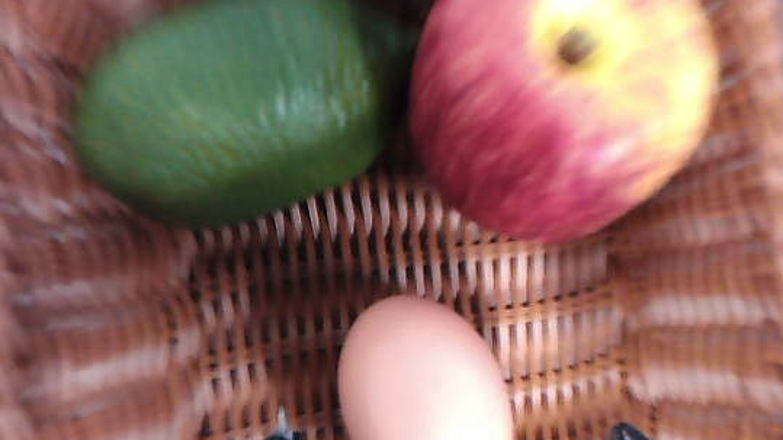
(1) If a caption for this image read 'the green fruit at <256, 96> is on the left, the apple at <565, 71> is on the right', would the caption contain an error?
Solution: no
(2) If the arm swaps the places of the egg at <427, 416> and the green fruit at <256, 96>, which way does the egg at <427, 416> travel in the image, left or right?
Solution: left
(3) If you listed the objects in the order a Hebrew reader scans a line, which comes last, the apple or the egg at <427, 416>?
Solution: the egg
